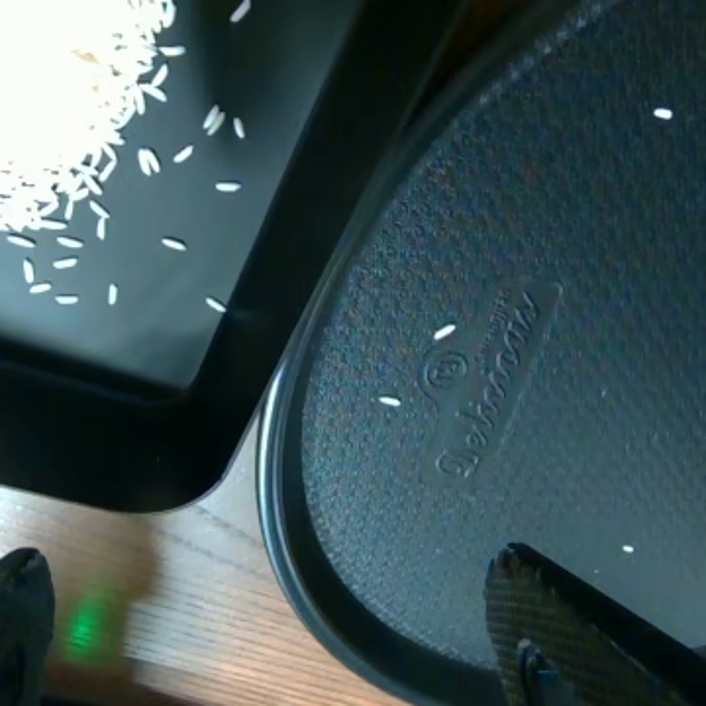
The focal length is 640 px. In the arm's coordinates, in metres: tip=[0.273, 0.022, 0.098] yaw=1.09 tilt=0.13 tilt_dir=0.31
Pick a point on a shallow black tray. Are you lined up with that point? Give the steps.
Shallow black tray: pixel (95, 414)
Where the gripper would land: (236, 280)
Gap right in the picture ≈ -0.045 m
Gap up in the picture ≈ -0.043 m
Picture right, in the arm's axes = (cos(yaw), sin(yaw)) = (cos(1.09), sin(1.09)) = (0.462, 0.887)
Picture up, in the arm's axes = (-sin(yaw), cos(yaw)) = (-0.887, 0.462)
Move = gap right × picture right + gap up × picture up = -0.045 × (0.462, 0.887) + (-0.043) × (-0.887, 0.462) = (0.017, -0.060) m
Goal = tip + move = (0.273, 0.022) + (0.017, -0.060) = (0.290, -0.038) m
Distance to move = √(0.017² + (-0.060)²) = 0.062 m
Lined up (within 0.02 m)? 0.062 ≥ 0.02, so no
